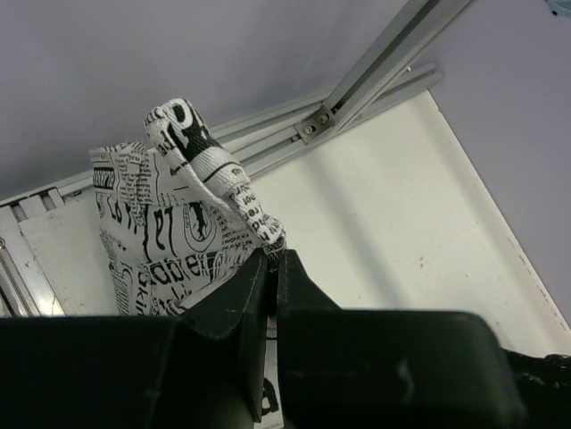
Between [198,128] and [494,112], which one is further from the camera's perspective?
[494,112]

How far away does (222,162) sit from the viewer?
131mm

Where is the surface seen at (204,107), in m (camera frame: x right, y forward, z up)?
(-0.111, 0.465, 0.149)

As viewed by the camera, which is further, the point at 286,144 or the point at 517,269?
the point at 517,269

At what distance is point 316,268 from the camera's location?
0.486 meters

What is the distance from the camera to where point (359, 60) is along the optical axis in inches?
15.71

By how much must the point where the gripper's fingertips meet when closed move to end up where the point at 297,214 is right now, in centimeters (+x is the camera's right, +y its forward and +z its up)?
(2.0, 35.0, 2.4)

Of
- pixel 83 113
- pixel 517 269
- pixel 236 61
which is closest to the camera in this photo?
pixel 83 113

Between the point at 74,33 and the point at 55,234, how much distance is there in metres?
0.217

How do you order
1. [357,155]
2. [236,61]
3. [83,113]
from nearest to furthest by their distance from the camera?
[83,113]
[236,61]
[357,155]

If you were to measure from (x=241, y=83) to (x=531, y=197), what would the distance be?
1.812 ft

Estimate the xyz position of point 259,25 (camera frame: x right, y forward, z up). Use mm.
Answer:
(-30, 368, 206)

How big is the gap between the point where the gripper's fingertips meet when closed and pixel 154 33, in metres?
0.255

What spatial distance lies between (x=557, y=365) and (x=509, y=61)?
18.37 inches

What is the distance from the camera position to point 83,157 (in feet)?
1.349

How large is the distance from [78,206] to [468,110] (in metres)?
0.667

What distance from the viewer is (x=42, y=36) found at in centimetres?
24.5

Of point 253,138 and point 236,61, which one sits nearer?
point 236,61

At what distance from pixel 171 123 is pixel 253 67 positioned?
348 millimetres

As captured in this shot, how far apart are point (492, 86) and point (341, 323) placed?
719mm

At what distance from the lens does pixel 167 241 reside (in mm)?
162

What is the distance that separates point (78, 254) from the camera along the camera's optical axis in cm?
37.9

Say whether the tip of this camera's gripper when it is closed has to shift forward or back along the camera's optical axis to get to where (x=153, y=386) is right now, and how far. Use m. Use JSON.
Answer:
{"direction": "back", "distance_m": 0.115}

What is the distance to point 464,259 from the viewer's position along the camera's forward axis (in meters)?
0.606

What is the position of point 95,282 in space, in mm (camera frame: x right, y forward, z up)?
(-210, 377, -69)

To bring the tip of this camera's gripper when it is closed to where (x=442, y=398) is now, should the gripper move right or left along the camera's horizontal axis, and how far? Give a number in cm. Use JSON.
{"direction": "right", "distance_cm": 1.9}

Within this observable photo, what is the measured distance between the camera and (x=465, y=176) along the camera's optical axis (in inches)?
26.31
